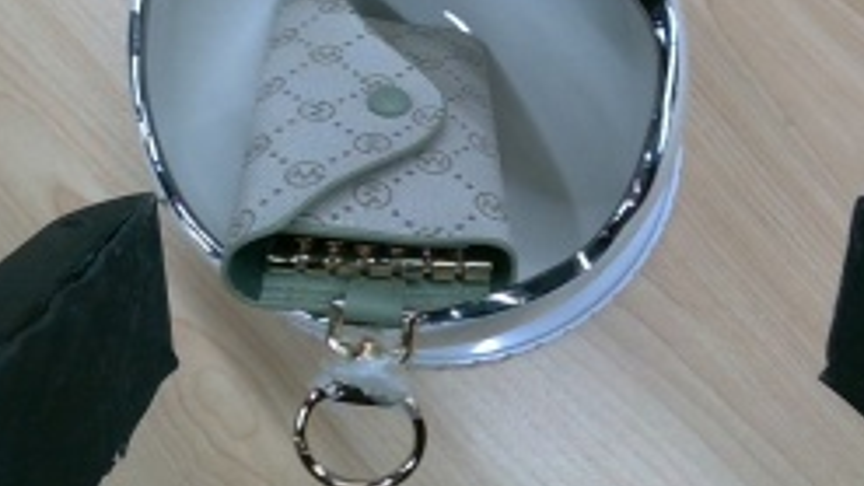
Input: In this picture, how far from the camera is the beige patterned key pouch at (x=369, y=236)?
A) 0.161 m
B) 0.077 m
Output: A) 0.161 m
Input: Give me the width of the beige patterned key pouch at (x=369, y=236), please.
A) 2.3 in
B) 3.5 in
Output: A) 2.3 in
